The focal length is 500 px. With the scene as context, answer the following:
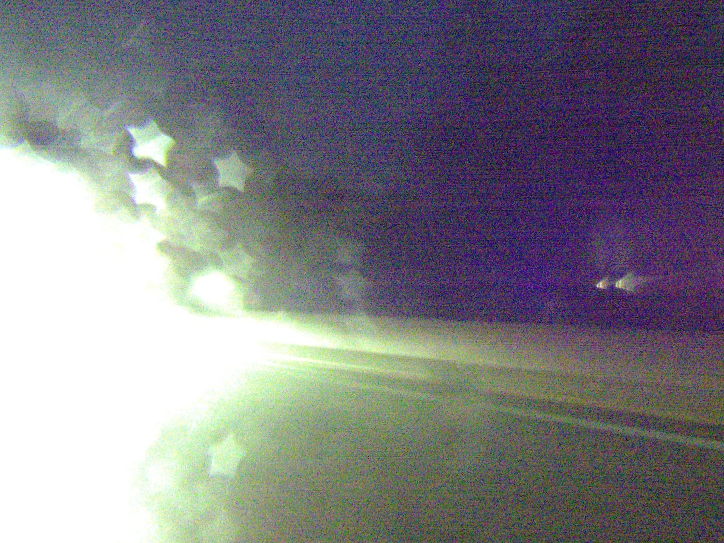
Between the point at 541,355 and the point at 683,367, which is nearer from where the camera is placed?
the point at 683,367

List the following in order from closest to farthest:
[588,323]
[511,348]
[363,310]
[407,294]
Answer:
[588,323] → [511,348] → [363,310] → [407,294]

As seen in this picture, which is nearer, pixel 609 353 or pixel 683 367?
pixel 683 367

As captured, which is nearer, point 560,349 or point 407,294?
point 560,349

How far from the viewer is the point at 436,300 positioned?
919 cm

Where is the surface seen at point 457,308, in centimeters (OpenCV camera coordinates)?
(160, 60, 827)

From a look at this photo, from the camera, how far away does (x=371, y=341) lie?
8.35m

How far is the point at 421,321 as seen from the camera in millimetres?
7755

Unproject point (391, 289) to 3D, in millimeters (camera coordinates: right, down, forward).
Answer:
(648, 383, 10776)

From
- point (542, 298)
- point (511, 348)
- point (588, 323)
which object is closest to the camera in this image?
point (588, 323)

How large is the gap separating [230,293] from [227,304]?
2.36 meters

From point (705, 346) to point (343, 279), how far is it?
830 cm

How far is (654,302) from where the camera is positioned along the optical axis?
727 centimetres

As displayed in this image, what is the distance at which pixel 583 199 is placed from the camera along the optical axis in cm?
3255

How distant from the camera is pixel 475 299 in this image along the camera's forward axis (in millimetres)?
8697

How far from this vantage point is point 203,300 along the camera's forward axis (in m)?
13.3

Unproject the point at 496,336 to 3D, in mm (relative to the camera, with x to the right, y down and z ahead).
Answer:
(1868, 872, 6829)

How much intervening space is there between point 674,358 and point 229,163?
527 cm

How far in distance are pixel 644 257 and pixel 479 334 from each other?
105 feet

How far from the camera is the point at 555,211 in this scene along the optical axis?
110 feet

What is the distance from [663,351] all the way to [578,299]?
8.16ft

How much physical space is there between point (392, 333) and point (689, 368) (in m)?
4.19

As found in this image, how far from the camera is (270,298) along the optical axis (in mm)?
12215
